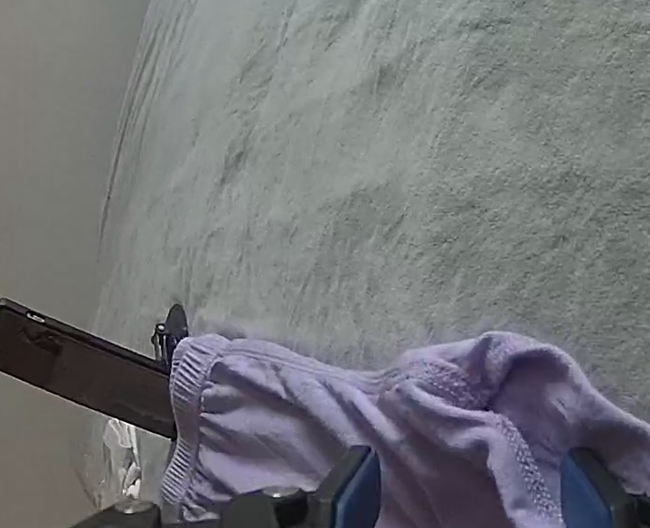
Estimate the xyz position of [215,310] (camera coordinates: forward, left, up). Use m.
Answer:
(0.443, 0.072, -0.029)

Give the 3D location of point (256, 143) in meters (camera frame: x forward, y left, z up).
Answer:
(0.419, 0.044, 0.074)

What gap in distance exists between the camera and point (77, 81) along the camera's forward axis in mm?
1655

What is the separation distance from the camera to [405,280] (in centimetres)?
23.2

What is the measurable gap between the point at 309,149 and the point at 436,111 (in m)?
0.112

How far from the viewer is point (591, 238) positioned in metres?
0.156

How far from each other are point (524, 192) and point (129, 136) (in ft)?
3.298

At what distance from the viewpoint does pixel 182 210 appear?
0.588 meters

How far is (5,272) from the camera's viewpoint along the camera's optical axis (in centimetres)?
157.5

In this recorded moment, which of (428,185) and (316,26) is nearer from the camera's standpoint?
(428,185)

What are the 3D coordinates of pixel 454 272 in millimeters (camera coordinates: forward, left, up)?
(207, -40, -3)

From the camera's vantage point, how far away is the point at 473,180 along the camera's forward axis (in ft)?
0.673

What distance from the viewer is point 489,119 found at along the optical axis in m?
0.202

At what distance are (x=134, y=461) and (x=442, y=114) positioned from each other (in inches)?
20.56

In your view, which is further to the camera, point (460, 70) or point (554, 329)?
point (460, 70)

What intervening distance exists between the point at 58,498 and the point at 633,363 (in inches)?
68.88

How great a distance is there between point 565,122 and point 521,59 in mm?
33

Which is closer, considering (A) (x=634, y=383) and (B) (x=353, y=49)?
(A) (x=634, y=383)

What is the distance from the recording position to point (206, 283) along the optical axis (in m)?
0.475

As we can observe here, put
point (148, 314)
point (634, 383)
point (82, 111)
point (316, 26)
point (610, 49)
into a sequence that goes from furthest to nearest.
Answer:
point (82, 111)
point (148, 314)
point (316, 26)
point (610, 49)
point (634, 383)

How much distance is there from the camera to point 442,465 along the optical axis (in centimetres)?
15.7

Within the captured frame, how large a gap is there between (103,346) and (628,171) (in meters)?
0.384

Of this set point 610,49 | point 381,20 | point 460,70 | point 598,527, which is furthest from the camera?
point 381,20
